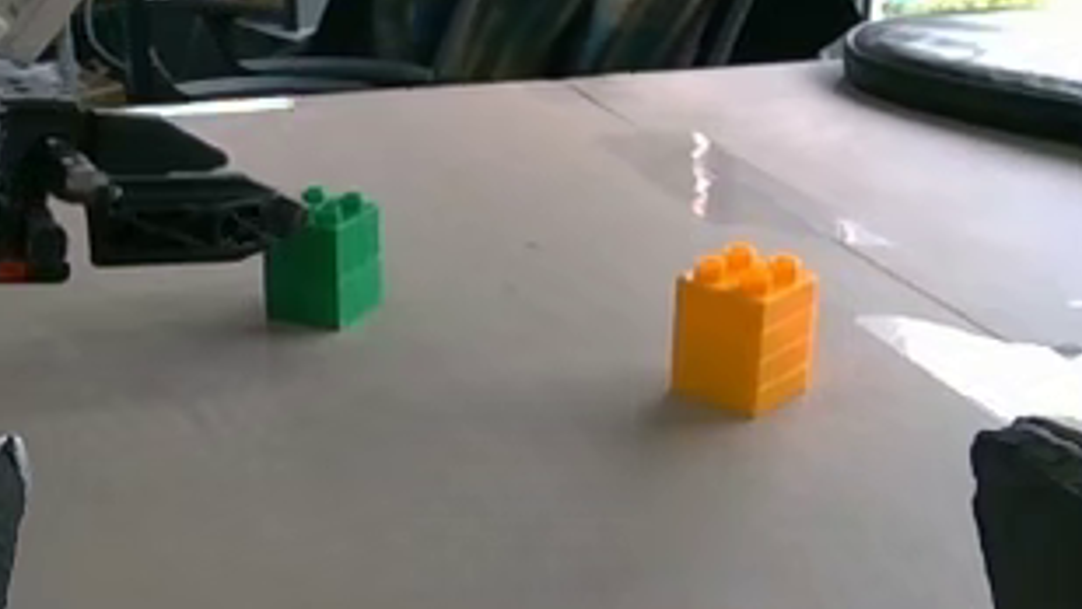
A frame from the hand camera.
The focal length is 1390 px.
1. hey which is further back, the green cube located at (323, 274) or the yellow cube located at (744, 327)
The green cube
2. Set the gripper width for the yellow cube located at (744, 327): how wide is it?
About 4.0 centimetres
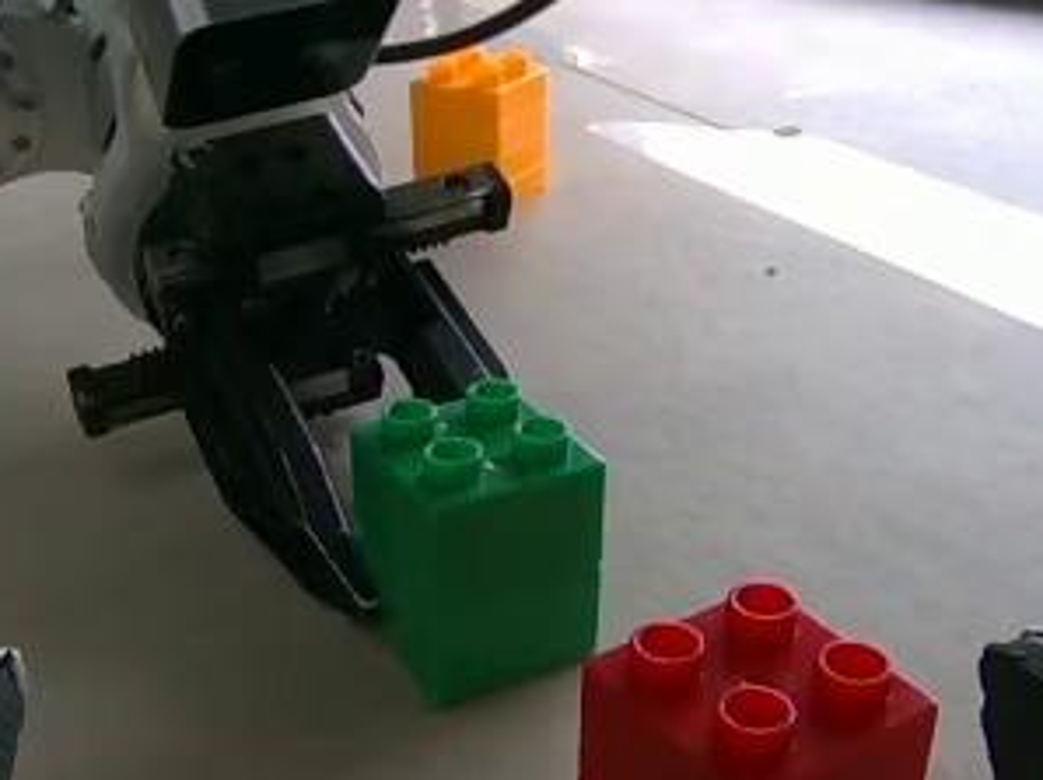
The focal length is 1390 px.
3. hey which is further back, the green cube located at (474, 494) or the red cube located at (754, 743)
The green cube
